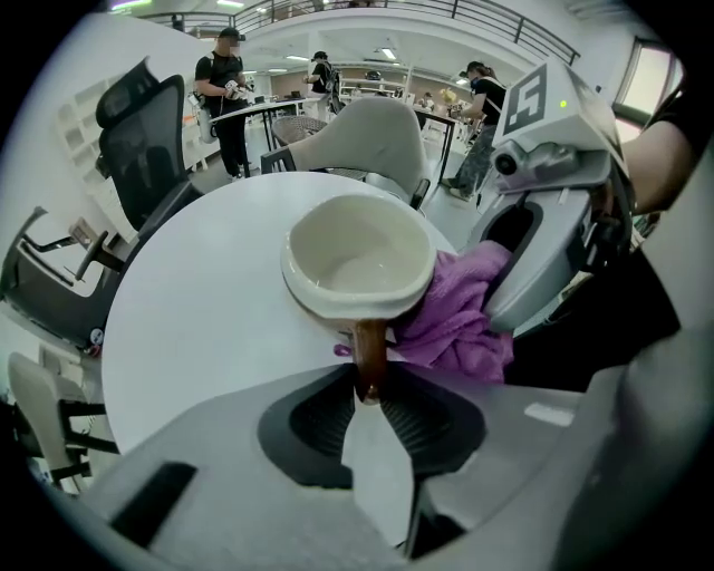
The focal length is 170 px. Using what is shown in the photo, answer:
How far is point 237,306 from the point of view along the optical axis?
12.5 centimetres

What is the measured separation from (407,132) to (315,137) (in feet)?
1.062

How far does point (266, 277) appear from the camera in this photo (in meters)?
0.143

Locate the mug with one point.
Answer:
(358,262)

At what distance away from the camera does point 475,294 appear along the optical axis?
8.9 centimetres

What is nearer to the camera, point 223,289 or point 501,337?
point 501,337

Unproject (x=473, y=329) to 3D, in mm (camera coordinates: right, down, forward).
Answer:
(65, 27, 86)

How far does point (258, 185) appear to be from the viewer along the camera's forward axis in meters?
0.189

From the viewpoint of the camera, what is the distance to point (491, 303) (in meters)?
0.083

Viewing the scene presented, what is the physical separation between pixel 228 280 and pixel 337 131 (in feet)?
2.110

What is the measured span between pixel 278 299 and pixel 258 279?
0.094ft

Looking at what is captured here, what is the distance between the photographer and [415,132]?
0.452 metres

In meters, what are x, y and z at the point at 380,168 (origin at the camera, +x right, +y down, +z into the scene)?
(0.076, -0.454, 0.590)

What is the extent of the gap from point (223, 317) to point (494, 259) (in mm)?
211

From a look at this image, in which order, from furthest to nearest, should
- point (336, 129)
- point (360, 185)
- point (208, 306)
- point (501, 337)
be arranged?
1. point (336, 129)
2. point (360, 185)
3. point (208, 306)
4. point (501, 337)

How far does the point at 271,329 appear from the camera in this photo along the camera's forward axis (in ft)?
0.412

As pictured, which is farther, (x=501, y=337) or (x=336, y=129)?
(x=336, y=129)

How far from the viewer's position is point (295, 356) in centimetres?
12.1
